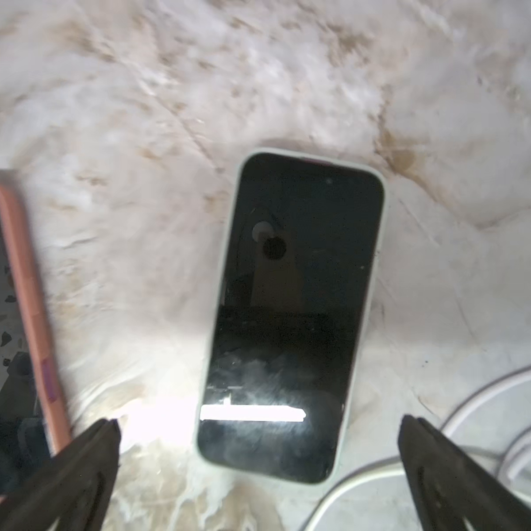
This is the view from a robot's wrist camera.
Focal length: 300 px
Query: Compute the distance from the fingertips to the pink-cased phone. I need it in inches. Digits only.
Result: 5.2
